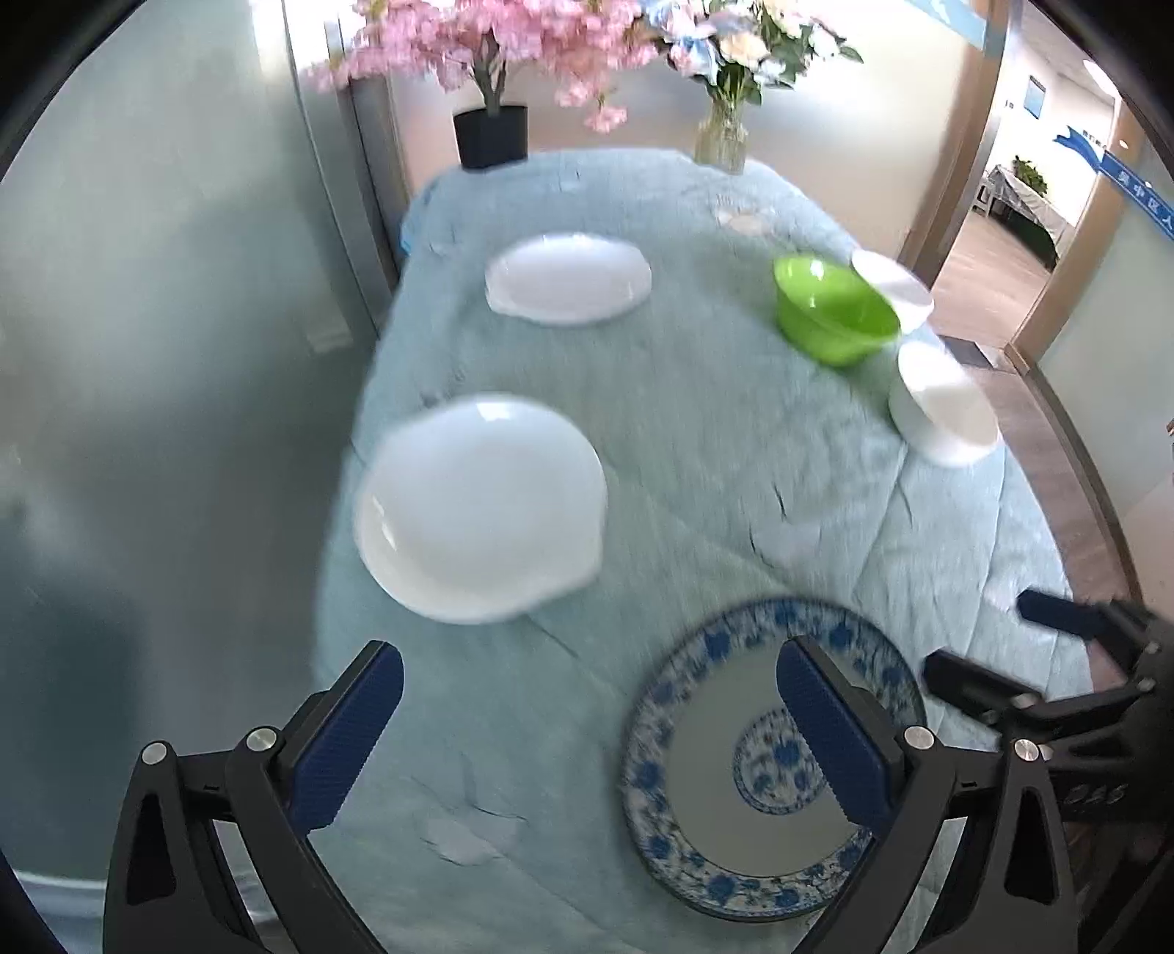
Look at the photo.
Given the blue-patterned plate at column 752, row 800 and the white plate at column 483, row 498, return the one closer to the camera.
the blue-patterned plate
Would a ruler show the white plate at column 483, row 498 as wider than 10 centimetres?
yes
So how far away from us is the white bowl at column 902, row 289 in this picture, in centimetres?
35.1 centimetres
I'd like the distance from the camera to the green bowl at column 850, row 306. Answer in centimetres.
33.6 centimetres
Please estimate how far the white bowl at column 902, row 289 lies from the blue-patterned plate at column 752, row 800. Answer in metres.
0.487 metres
